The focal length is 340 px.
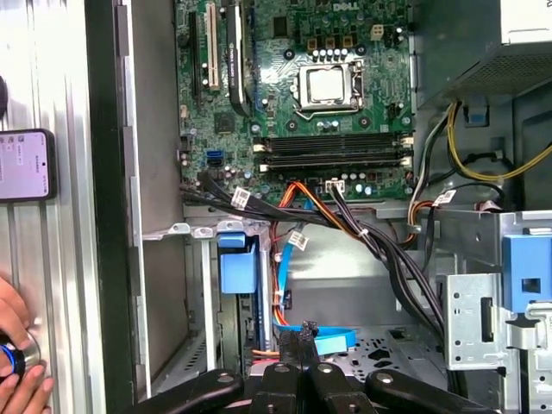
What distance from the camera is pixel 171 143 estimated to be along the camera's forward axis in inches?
13.37

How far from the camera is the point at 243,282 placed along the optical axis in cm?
22.3

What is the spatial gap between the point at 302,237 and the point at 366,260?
96 millimetres

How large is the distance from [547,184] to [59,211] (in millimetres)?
505

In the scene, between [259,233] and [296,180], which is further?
[296,180]

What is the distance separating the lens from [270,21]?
0.356 m

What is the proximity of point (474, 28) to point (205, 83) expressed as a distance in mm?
241

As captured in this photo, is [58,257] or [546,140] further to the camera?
[58,257]

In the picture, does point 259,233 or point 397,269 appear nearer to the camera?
point 259,233

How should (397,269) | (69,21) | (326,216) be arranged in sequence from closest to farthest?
(397,269) < (326,216) < (69,21)

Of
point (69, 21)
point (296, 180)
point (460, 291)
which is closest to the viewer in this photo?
point (460, 291)

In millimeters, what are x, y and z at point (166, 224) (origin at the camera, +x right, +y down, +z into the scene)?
(-102, 13, 316)

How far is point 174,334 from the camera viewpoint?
320mm

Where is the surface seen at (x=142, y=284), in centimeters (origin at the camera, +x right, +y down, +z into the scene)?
(-8.5, 4.7, 21.6)

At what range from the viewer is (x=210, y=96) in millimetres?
357

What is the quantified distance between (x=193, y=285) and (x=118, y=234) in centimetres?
18.4

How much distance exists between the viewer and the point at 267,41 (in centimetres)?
35.7

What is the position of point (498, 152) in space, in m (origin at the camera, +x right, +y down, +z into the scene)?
(0.232, -0.061, 0.352)

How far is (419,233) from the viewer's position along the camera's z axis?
1.102 ft

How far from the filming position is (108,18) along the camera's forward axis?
0.206 meters

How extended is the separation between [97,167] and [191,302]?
0.702 feet

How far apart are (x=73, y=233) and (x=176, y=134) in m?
0.170

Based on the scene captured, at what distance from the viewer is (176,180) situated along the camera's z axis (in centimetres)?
34.9
